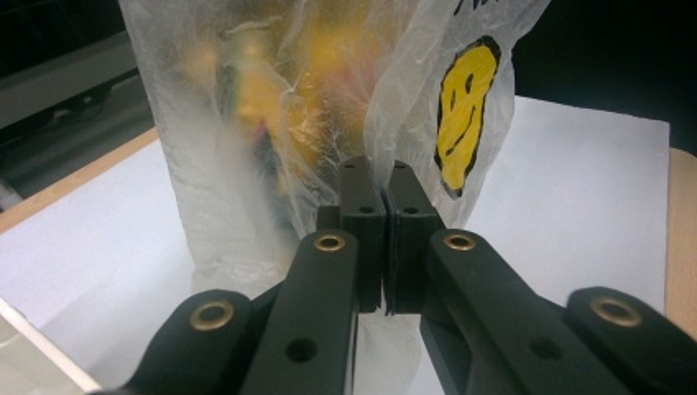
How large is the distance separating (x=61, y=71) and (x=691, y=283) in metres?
1.837

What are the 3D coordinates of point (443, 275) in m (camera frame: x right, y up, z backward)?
(0.019, -0.016, -0.070)

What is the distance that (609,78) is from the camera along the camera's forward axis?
0.420 metres

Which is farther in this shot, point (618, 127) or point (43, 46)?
point (43, 46)

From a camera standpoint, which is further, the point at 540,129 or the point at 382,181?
the point at 540,129

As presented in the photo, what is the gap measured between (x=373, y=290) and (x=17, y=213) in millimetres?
450

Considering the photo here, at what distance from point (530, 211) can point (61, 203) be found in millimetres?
451

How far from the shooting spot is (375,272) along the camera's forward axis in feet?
0.285

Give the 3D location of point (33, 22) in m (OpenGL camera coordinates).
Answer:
(-1.352, 0.755, -1.532)

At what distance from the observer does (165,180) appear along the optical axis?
373mm

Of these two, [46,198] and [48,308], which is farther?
[46,198]

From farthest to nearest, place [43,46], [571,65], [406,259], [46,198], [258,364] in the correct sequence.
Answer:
[43,46], [571,65], [46,198], [406,259], [258,364]

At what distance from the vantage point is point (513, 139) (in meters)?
0.394

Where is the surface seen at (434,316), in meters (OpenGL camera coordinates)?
(0.020, -0.027, -0.080)

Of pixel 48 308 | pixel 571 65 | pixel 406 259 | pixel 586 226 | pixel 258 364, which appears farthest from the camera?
pixel 571 65

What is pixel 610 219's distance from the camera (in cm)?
30.3

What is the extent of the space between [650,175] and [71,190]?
0.593 m

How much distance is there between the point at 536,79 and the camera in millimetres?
464

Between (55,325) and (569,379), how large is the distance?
0.329 m

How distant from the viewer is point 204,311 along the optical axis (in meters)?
0.061

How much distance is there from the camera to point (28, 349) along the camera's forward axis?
200 millimetres

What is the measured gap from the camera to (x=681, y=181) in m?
0.339

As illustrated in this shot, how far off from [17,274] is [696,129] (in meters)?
0.689
